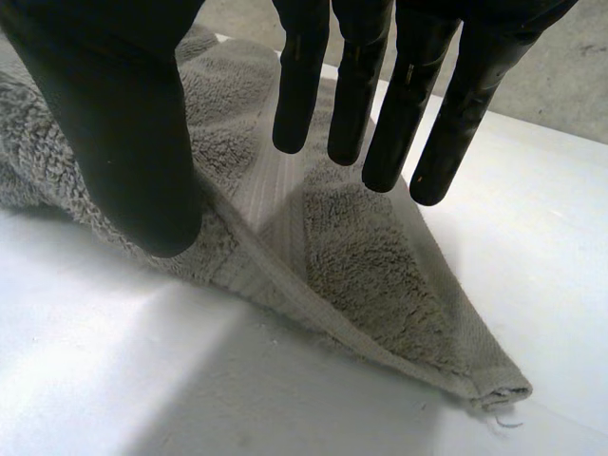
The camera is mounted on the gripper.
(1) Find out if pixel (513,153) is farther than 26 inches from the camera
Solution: No.
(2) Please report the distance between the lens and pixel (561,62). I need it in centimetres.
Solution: About 50.9 centimetres.
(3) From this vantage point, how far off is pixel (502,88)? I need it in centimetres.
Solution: About 55.0 centimetres.
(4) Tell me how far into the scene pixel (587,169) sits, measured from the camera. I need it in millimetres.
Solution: About 460 millimetres.
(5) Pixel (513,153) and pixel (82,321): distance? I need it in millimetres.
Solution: About 493 millimetres.
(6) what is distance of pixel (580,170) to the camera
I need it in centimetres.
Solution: About 45.6 centimetres.
